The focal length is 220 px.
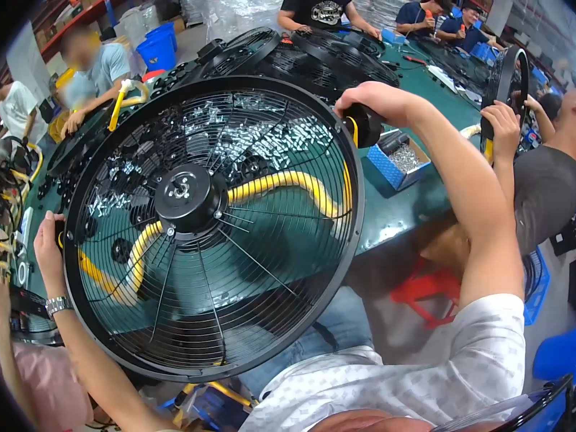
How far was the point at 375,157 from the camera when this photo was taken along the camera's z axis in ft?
1.695

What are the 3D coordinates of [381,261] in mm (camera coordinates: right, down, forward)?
(569, 275, 1247)

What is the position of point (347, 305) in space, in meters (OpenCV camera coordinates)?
(0.160, 0.244, 0.552)

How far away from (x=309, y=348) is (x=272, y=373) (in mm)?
120

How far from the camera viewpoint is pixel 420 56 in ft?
3.217

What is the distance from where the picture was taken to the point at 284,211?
0.499 metres

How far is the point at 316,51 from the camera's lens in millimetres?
540

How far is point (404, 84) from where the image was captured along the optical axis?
81.3 cm

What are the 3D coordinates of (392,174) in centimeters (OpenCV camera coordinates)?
(25.6, -10.3, 49.9)

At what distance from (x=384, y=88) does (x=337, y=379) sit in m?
0.439

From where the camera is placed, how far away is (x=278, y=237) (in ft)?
1.582

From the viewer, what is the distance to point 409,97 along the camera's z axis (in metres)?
0.218

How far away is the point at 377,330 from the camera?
1.071m

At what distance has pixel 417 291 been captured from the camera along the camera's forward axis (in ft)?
3.555

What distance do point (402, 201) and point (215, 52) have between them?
0.741 m
